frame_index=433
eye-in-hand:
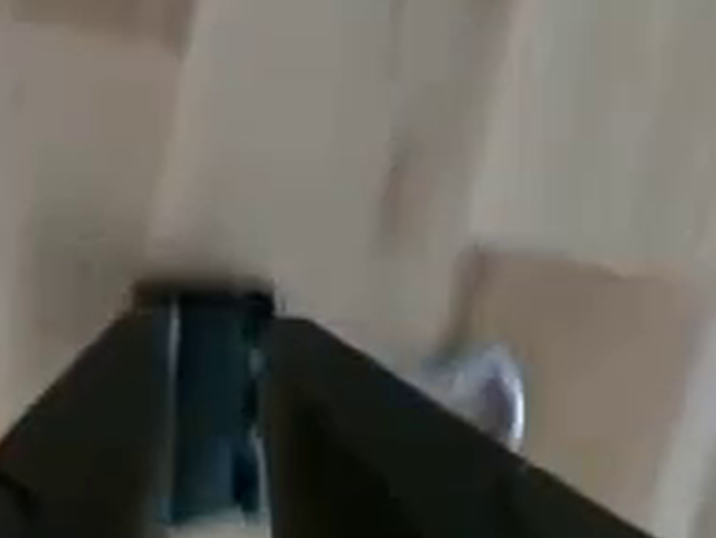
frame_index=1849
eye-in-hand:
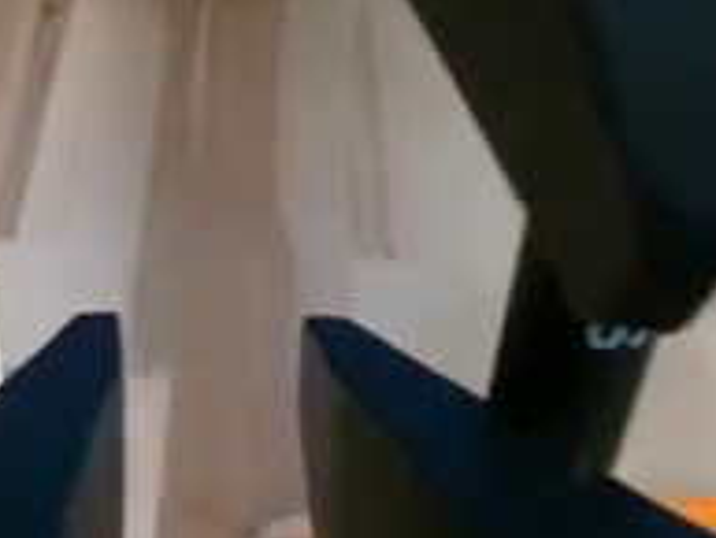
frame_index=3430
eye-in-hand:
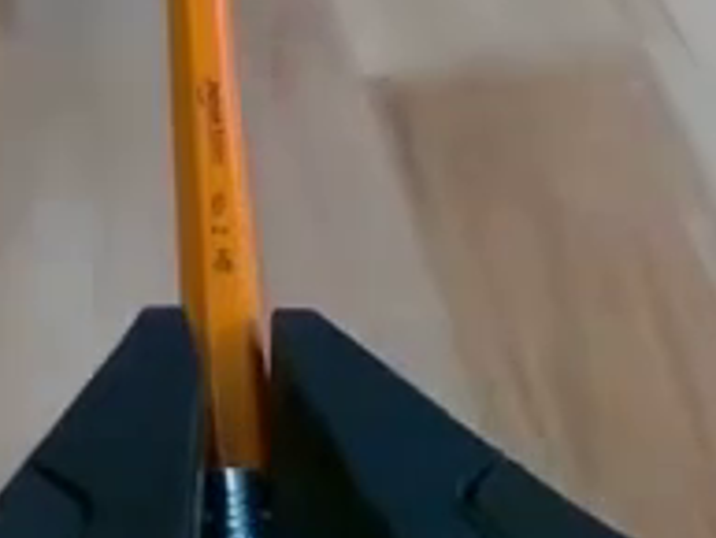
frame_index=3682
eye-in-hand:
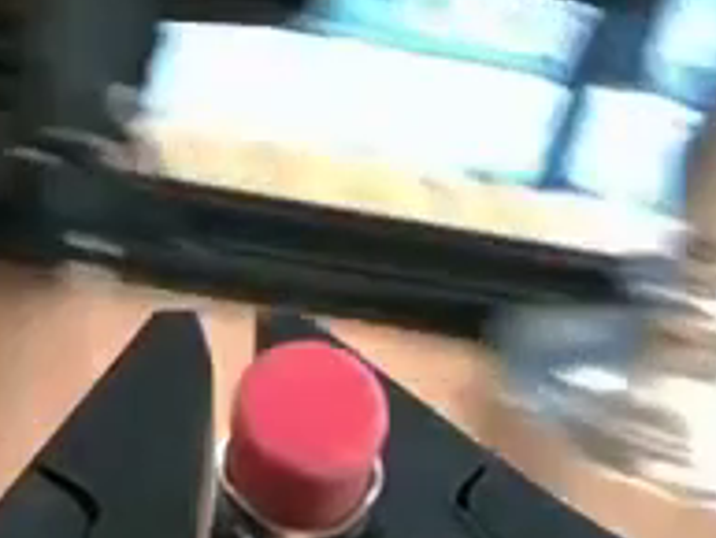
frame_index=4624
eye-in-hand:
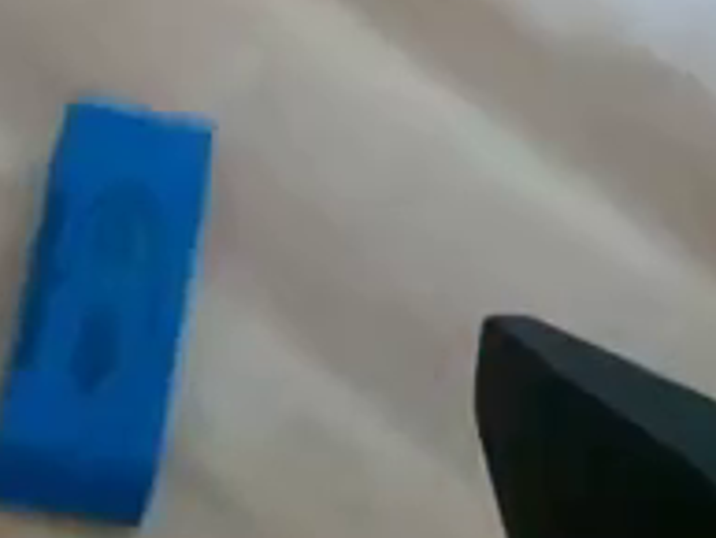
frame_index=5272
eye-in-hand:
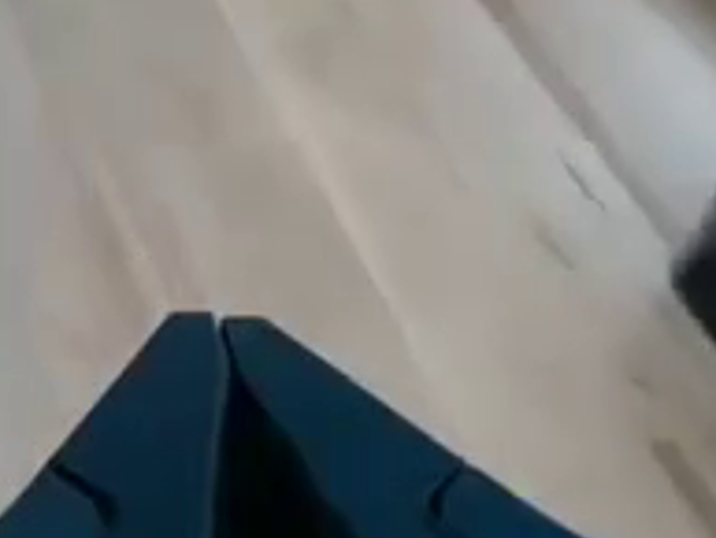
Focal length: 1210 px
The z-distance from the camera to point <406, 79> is 39.1cm.
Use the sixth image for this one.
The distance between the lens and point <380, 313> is 32.7cm.
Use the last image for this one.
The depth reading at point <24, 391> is 29.0cm.
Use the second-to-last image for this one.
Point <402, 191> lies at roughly 16.6cm from the camera.
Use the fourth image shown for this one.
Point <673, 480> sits 45.1cm from the camera.
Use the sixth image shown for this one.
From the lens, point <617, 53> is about 41.7cm away.
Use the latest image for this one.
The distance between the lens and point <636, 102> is 40.3cm.
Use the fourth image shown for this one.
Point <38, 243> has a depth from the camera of 50.3cm.
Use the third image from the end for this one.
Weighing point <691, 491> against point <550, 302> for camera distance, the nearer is point <691, 491>.
